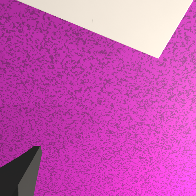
If I'm looking through this camera, how far away is point 95,18 (centimetres)?
=> Approx. 16.2 cm.
If I'm looking through this camera, how far away is point 155,173 (centimetres)?
=> Approx. 35.5 cm.
If I'm looking through this camera, how far away is point 146,40 (centimetres)?
=> Approx. 17.0 cm.
If I'm looking through this camera, how far away is point 23,105 (centimetres)?
=> Approx. 28.8 cm.
If I'm looking through this camera, how far away is point 172,165 (centimetres)?
=> Approx. 34.5 cm.
